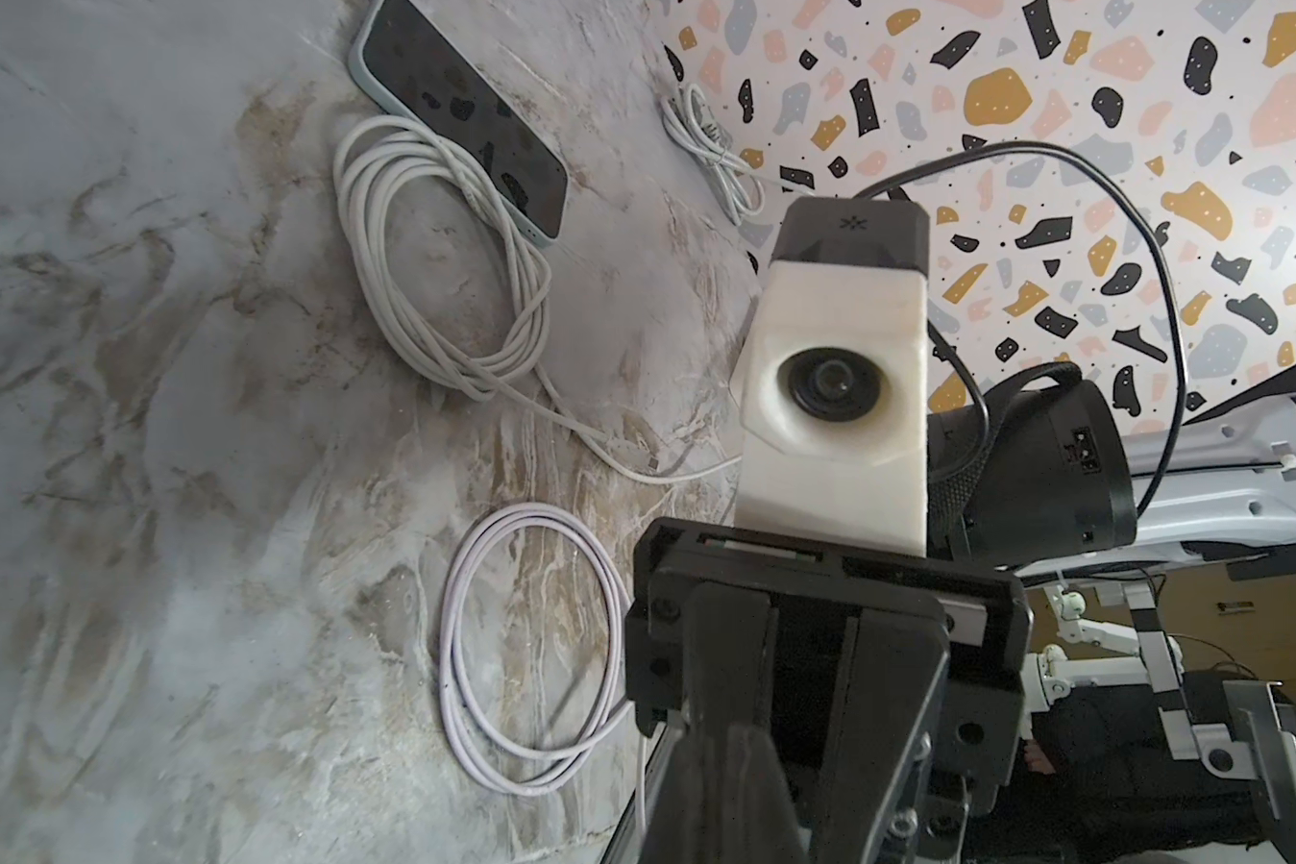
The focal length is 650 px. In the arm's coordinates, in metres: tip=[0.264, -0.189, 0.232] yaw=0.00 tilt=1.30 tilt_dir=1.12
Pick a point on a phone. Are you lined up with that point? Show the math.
Phone: pixel (412, 73)
Going straight down, the gripper lands at: (106, 814)
Gap right in the image: about -0.007 m (measured in the arm's xy plane; from this camera angle, the point appears right of the landing spot)
Gap up in the image: about 0.335 m
Image right, in the arm's axes = (cos(yaw), sin(yaw)) = (cos(0.00), sin(0.00)) = (1.000, 0.000)
Image up, in the arm's axes = (-sin(yaw), cos(yaw)) = (0.000, 1.000)
Move = gap right * image right + gap up * image up = -0.007 * (1.000, 0.000) + 0.335 * (0.000, 1.000) = (-0.007, 0.335) m
Goal = tip + move = (0.264, -0.189) + (-0.007, 0.335) = (0.257, 0.146) m
Distance to move = sqrt((-0.007)^2 + 0.335^2) = 0.335 m
Lined up (within 0.02 m)? 0.335 >= 0.02, so no
